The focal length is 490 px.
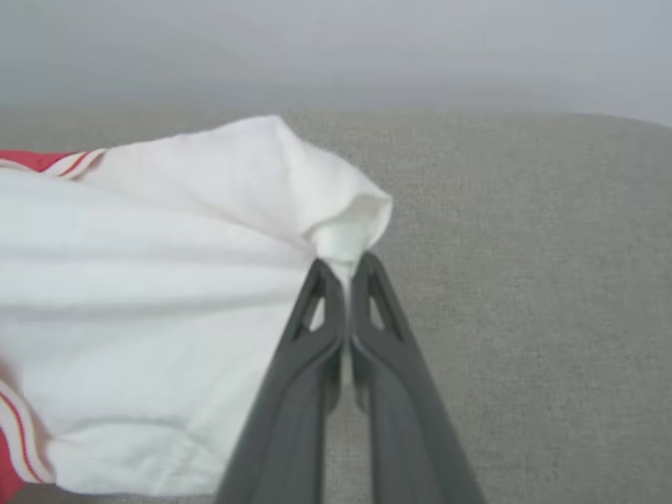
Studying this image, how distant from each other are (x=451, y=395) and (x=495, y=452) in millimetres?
40

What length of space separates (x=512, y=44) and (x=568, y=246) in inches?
9.03

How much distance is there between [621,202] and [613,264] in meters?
0.049

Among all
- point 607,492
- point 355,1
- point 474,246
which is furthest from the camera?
point 355,1

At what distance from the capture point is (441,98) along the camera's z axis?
1.718ft

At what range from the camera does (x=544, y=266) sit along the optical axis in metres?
0.357

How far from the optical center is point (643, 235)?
1.190 ft

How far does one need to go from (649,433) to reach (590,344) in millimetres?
62

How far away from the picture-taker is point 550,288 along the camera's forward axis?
0.346 metres

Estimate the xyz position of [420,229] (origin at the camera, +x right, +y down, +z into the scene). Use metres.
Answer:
(0.065, -0.018, 0.376)

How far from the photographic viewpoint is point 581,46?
0.476 meters

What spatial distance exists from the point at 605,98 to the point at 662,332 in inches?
11.80

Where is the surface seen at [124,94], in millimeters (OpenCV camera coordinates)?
(-228, -170, 516)

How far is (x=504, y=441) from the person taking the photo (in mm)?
282

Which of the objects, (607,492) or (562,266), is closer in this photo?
(607,492)

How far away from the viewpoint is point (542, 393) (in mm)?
301

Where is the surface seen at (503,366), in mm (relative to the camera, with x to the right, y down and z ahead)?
(107, 73, 309)

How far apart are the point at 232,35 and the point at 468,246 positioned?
1.013 ft

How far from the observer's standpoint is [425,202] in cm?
39.1

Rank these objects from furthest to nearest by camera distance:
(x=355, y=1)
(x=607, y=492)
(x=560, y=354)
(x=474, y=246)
(x=355, y=1) → (x=474, y=246) → (x=560, y=354) → (x=607, y=492)

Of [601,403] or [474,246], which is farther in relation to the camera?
[474,246]

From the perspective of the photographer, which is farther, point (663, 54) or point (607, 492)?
point (663, 54)

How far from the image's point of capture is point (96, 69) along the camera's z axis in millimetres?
496
